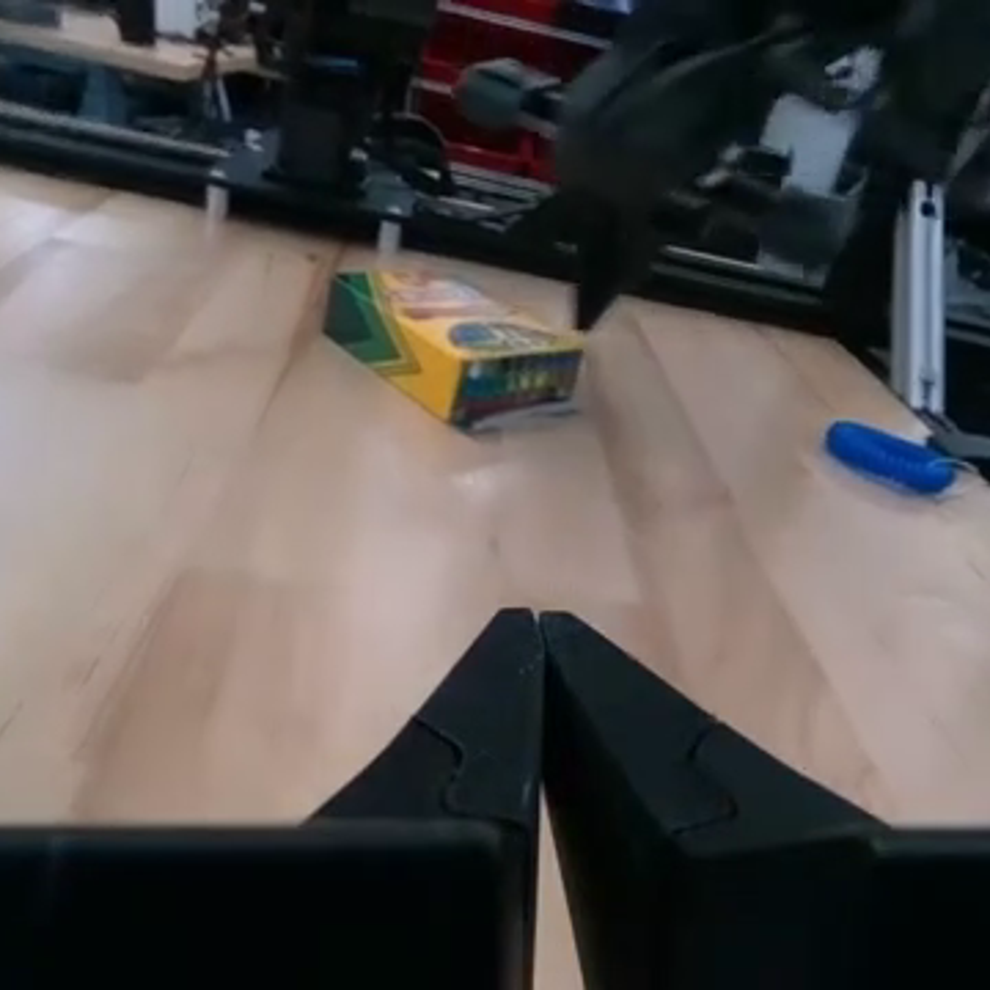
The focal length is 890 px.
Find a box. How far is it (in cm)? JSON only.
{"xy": [455, 345], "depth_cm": 35.4}
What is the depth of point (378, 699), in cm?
21.2
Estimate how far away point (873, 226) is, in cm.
56.5
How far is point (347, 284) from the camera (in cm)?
39.8
